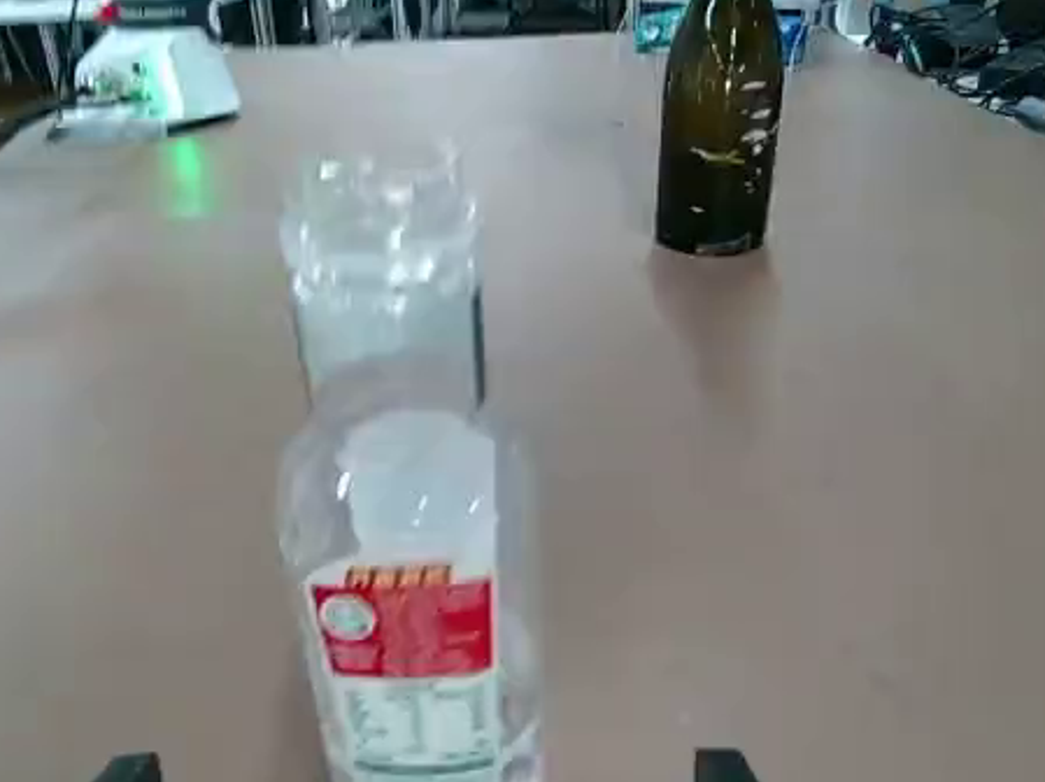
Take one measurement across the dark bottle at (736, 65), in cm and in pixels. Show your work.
Actual size ≈ 7.9 cm
Endpoints: (668, 61), (780, 69)
Size in the image = √((780 - 668)² + (69 - 61)²) = 112 px
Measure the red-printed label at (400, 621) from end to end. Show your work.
Actual size ≈ 3.9 cm
Endpoints: (320, 621), (489, 621)
Size in the image = 489 - 320 = 169 px
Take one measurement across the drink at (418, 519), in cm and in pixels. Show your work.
Actual size ≈ 6.1 cm
Endpoints: (279, 528), (528, 513)
Size in the image = √((528 - 279)² + (528 - 513)²) = 249 px
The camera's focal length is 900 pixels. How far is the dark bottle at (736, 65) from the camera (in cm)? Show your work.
Distance = focal length × actual size / size in the image = 900 × 7.9 / 112 = 63.5 cm
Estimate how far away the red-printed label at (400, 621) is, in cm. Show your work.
Distance = focal length × actual size / size in the image = 900 × 3.9 / 169 = 20.8 cm
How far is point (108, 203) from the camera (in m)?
0.867
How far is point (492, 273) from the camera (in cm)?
66.8
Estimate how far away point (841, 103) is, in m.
1.119
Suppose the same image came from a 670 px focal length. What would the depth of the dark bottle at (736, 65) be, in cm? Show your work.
Distance = focal length × actual size / size in the image = 670 × 7.9 / 112 = 47.3 cm
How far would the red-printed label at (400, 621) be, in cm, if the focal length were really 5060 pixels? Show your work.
Distance = focal length × actual size / size in the image = 5060 × 3.9 / 169 = 116.8 cm
